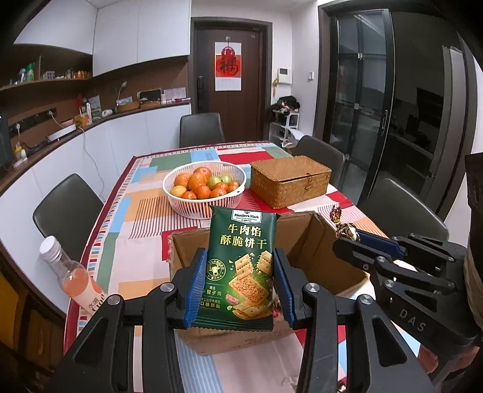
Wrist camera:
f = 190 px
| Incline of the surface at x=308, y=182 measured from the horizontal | 86 deg |
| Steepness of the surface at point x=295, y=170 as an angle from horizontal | 2 deg |
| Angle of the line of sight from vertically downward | 57 deg |
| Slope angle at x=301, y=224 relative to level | 90 deg |
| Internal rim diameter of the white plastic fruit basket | 252 millimeters |
